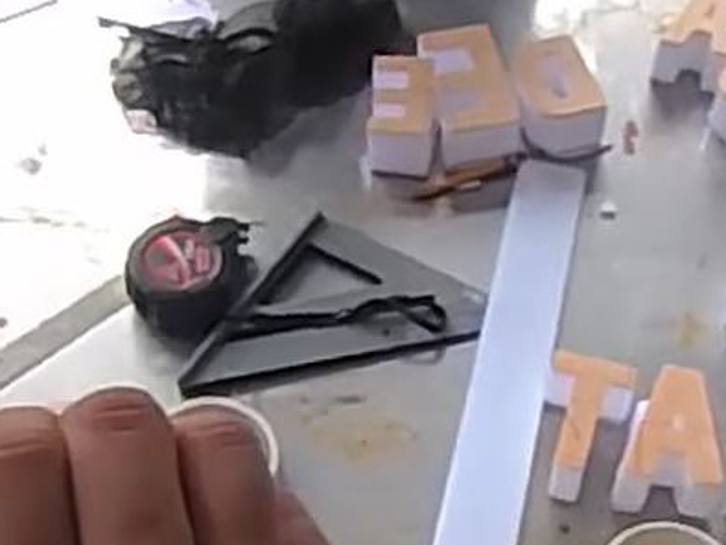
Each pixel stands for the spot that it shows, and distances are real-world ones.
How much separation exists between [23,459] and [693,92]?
0.903m

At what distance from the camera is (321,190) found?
0.996 m

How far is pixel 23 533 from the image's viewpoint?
0.220m

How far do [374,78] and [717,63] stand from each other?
0.262 m

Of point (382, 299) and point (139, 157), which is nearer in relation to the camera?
point (382, 299)

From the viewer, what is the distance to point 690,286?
0.928m

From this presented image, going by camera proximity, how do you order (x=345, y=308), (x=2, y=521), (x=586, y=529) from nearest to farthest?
(x=2, y=521) → (x=586, y=529) → (x=345, y=308)

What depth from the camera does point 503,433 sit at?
85.6 centimetres

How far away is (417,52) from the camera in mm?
1025

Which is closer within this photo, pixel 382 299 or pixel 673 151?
pixel 382 299

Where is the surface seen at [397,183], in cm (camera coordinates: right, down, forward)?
(2.6, -6.8, 99.2)

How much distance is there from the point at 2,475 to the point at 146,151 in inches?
32.81

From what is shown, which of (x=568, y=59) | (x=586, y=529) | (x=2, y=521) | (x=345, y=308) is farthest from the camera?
(x=568, y=59)

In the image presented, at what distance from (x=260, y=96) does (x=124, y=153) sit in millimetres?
121

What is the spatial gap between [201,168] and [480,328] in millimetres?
275

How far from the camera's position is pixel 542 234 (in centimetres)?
95.1

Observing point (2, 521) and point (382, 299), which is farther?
point (382, 299)

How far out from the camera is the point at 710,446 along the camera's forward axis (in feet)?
2.561

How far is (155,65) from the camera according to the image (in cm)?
108.4

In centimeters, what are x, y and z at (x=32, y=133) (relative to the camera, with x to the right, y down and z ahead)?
(-27.3, -11.5, 104.8)

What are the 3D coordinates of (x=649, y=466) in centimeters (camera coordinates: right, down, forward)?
(17.4, 11.8, 79.3)

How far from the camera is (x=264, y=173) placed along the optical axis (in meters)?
1.016

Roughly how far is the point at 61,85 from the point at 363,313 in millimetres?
360
